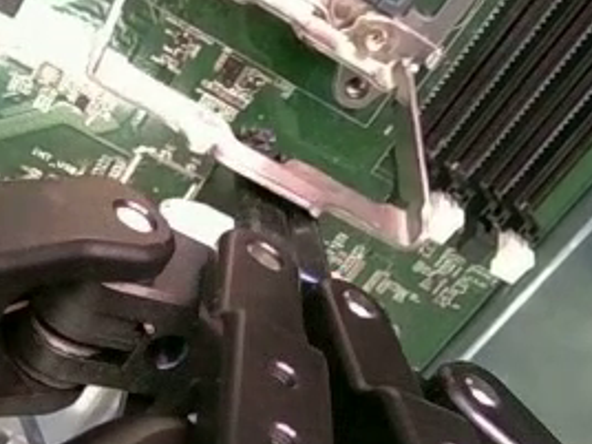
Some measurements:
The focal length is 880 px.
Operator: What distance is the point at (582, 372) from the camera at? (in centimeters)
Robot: 19.5 cm
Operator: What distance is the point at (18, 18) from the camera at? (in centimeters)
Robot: 18.5 cm
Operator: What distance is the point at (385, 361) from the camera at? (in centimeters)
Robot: 12.0 cm
